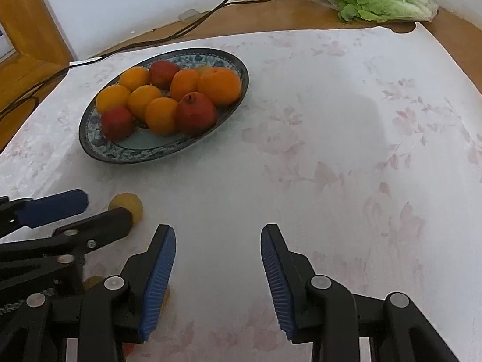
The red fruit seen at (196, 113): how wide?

About 0.032 m across.

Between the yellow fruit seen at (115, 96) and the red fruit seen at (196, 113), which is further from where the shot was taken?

The yellow fruit is more distant.

